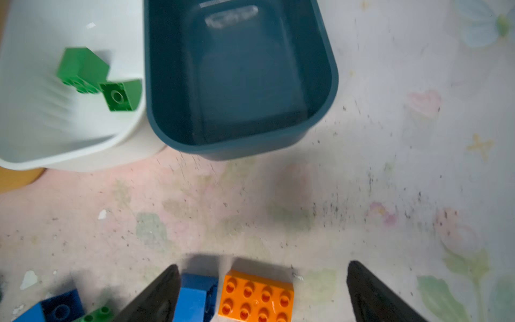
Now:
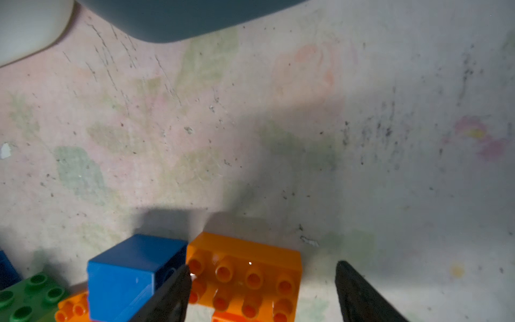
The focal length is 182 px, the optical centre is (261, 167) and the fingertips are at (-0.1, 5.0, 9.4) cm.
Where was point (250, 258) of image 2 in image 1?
[263, 284]
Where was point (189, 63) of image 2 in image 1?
[229, 168]
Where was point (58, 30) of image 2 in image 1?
[157, 149]
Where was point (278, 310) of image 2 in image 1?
[279, 319]
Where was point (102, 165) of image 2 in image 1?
[167, 225]
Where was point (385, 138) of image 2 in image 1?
[335, 212]
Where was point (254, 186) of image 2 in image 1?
[263, 239]
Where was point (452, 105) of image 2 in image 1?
[366, 196]
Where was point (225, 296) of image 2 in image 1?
[247, 310]
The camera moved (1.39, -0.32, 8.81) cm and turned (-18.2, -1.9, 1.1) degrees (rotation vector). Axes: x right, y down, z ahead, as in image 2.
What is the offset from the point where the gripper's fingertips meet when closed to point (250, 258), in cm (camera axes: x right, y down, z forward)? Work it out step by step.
Same point in image 1: (263, 284)
Lens distortion: small, but non-square pixels can throw off triangulation
Estimated depth ≈ 9.6 cm
Right of the camera ≈ -0.6 cm
Down from the camera ≈ 4.5 cm
From the fingertips = (right, down, depth) - fingertips = (-0.6, 4.5, 9.6) - (-0.1, 5.0, 9.4) = (-0.5, -0.5, 0.2) cm
Is that point where the fingertips would close? yes
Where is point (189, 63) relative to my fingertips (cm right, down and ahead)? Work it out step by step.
Same point in image 1: (229, 168)
Lens distortion: small, but non-square pixels can throw off triangulation
Estimated depth ≈ 11.2 cm
Right of the camera ≈ -4.5 cm
Down from the camera ≈ -6.0 cm
From the fingertips = (right, down, depth) - fingertips = (-4.5, -6.0, 11.2) - (-0.1, 5.0, 9.4) = (-4.4, -11.0, 1.8) cm
Is that point where the fingertips would close? no
